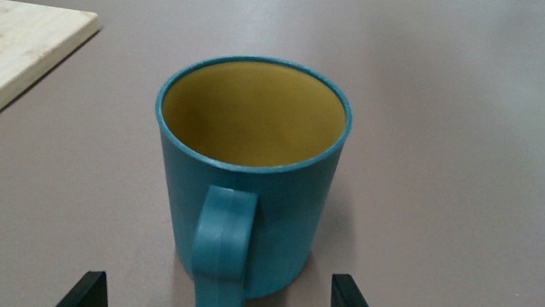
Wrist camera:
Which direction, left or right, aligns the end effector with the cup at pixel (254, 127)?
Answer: right
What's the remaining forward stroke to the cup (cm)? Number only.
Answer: 4.4
